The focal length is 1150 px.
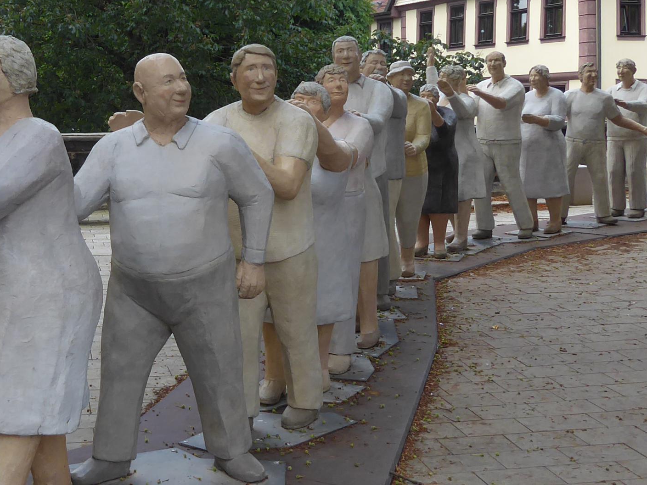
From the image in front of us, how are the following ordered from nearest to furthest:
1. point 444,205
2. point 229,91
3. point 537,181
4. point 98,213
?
point 444,205, point 537,181, point 98,213, point 229,91

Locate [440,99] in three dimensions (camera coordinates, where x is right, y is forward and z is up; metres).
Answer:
(1.12, 11.40, 1.39)

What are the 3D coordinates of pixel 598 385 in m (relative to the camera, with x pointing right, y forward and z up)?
(1.60, 7.01, -0.84)

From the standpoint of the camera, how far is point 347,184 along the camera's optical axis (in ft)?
19.7

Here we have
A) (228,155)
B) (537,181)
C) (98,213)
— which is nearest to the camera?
(228,155)

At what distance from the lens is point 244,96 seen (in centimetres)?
504

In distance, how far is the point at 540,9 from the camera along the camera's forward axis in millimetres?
31928

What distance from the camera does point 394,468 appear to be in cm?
521

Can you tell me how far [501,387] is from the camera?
6974 mm

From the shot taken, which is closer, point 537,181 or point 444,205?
point 444,205

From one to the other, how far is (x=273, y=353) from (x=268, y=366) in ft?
0.31

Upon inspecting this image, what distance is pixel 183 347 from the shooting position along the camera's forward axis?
15.1ft

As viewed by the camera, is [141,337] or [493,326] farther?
[493,326]

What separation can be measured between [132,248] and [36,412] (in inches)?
31.9

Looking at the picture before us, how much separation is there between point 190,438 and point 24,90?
222 centimetres

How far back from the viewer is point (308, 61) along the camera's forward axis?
802 inches

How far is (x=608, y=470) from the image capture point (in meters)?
5.41

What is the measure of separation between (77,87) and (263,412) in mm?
14560

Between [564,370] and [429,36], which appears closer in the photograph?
[564,370]

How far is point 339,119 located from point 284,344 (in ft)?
4.42

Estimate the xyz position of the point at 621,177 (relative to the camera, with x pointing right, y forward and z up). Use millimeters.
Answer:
(3679, 14873, 817)

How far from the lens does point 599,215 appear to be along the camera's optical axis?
14489 millimetres

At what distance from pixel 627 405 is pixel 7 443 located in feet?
12.5
